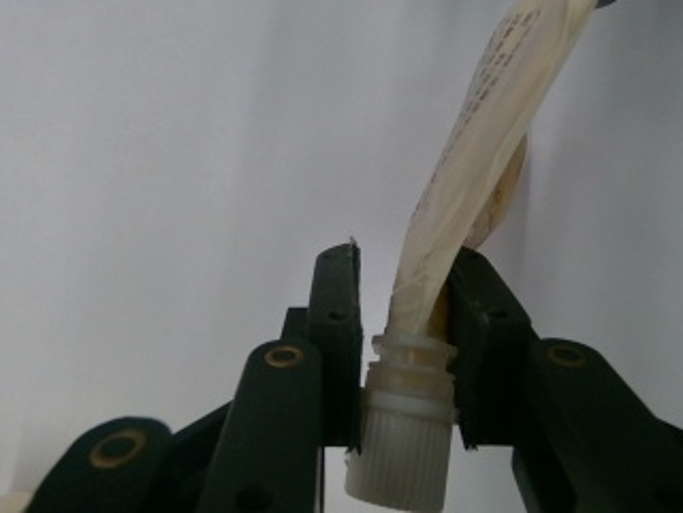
(1) I need to know which of the white ribbed screw cap located at [406, 443] and the surface at [351, 80] is farther from the camera.
[a] the white ribbed screw cap located at [406, 443]
[b] the surface at [351, 80]
Solution: [b] the surface at [351, 80]
(2) The surface at [50, 73] is how far from the camera?
[a] 10.6 inches
[b] 22.9 inches
Solution: [a] 10.6 inches
(3) Please tell me the depth of the surface at [41, 112] as seen from the camera.
[a] 22.5 inches
[b] 10.6 inches
[c] 15.4 inches
Solution: [b] 10.6 inches
